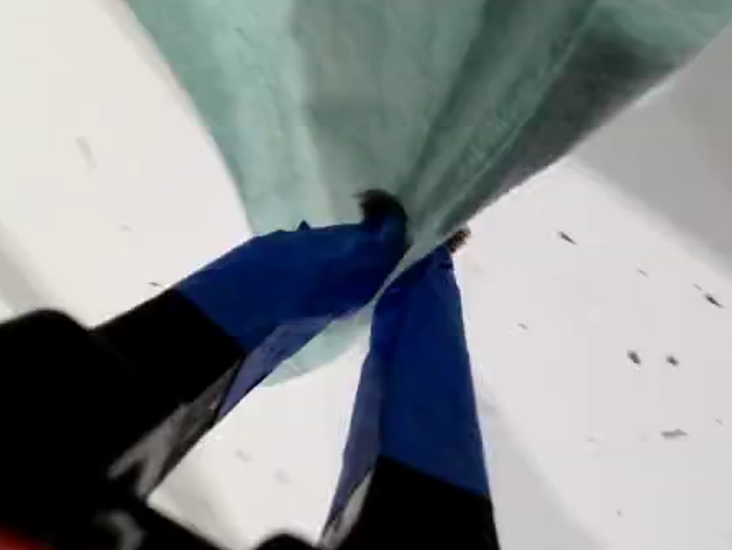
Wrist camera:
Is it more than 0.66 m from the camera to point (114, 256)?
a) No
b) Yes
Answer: a) No
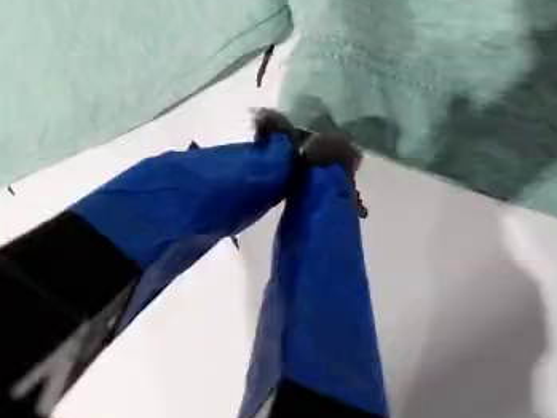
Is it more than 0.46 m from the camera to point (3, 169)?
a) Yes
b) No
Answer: b) No
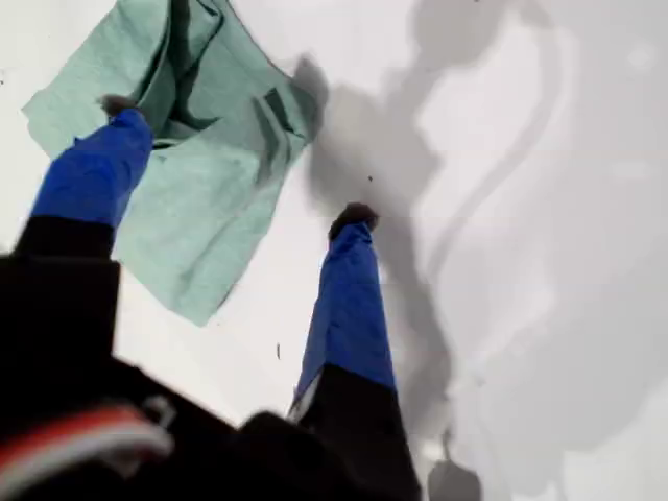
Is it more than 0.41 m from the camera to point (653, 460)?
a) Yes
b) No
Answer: b) No
